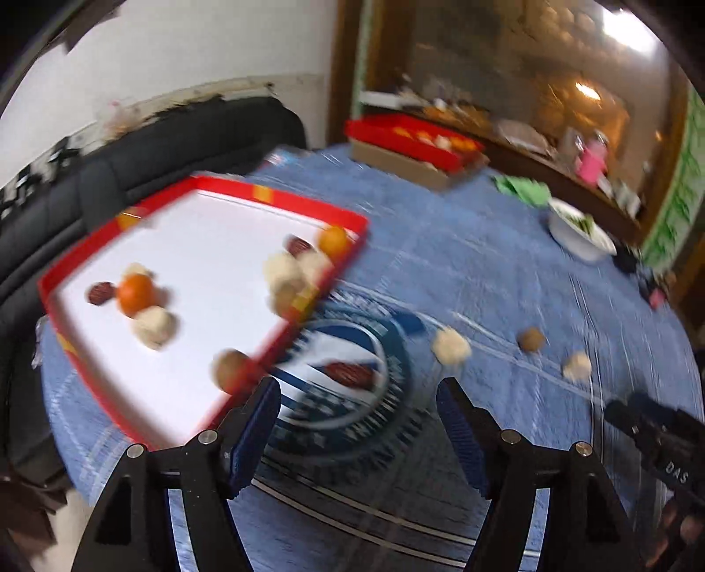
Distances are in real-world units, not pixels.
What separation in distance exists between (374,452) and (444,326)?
0.11m

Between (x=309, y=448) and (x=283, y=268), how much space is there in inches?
4.89

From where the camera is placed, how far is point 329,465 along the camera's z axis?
131mm

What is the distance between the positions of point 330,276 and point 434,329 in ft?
0.29

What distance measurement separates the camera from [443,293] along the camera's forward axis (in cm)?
23.5

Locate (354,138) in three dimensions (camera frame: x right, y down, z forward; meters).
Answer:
(0.001, -0.338, 0.451)

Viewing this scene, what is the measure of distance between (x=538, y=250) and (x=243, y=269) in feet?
1.25

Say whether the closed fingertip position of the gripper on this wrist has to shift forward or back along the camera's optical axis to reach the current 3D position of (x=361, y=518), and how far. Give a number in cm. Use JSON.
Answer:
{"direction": "back", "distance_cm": 2.0}

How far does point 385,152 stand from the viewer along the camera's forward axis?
0.42m

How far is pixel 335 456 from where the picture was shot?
135 millimetres

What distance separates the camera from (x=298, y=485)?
0.396ft

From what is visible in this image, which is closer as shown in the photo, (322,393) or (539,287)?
(322,393)

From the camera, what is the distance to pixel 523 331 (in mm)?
211

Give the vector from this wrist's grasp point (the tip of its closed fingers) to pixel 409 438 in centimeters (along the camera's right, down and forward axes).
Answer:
(3.3, 3.9, 1.5)

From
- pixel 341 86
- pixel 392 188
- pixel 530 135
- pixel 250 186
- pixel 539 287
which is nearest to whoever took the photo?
pixel 539 287

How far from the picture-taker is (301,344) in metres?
0.18

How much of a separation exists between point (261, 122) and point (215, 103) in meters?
0.25

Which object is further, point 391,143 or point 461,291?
point 391,143

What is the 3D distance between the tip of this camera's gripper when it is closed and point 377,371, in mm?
48

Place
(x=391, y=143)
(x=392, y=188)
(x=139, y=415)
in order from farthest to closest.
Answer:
1. (x=391, y=143)
2. (x=392, y=188)
3. (x=139, y=415)

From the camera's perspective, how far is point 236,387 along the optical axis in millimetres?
129

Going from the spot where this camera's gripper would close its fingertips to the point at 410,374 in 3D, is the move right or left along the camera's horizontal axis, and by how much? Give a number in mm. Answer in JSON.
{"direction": "right", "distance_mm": 37}

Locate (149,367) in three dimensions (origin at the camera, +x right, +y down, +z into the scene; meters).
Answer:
(-0.139, 0.037, 0.143)

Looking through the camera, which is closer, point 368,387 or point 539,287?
point 368,387

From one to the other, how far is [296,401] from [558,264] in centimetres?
37.7

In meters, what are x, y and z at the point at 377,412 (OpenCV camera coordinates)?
(0.014, 0.060, 0.156)

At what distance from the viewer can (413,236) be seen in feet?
0.96
